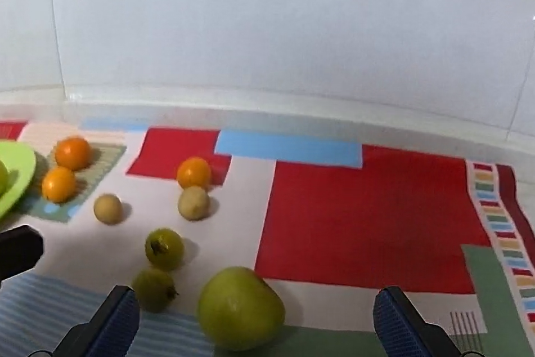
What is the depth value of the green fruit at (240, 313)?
17 cm
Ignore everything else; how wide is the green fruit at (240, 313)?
5 cm
